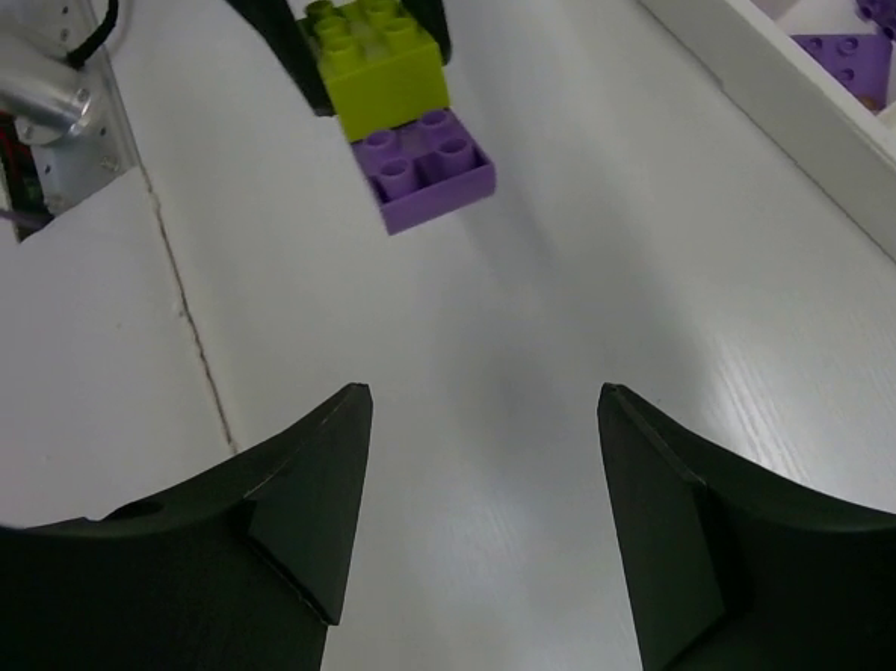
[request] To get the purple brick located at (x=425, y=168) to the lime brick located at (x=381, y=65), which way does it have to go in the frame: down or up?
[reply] Up
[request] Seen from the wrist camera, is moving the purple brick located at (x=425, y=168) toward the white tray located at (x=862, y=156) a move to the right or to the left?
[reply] Right
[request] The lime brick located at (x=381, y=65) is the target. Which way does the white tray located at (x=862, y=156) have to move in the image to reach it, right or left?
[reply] Left
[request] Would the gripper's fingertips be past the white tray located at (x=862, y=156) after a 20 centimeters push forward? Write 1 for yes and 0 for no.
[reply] 1
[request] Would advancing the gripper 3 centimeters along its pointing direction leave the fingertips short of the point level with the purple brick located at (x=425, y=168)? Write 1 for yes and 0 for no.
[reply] 1
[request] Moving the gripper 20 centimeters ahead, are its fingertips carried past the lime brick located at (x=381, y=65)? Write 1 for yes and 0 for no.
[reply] 1
